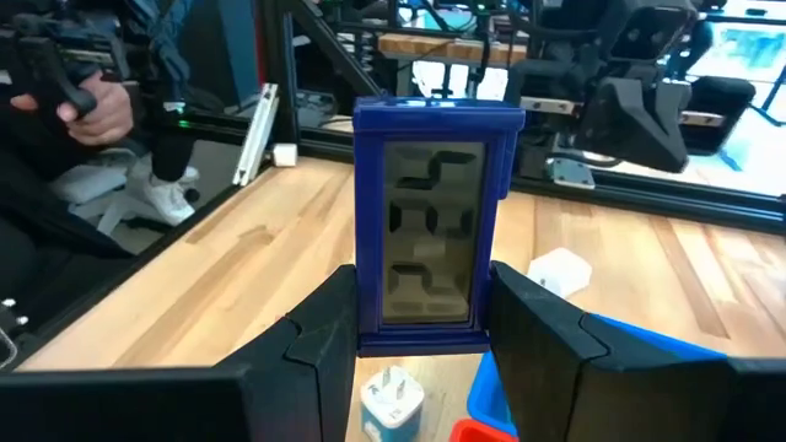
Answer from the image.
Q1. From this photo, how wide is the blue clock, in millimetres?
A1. approximately 31 millimetres

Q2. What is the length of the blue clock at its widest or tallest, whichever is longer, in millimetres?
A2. approximately 59 millimetres

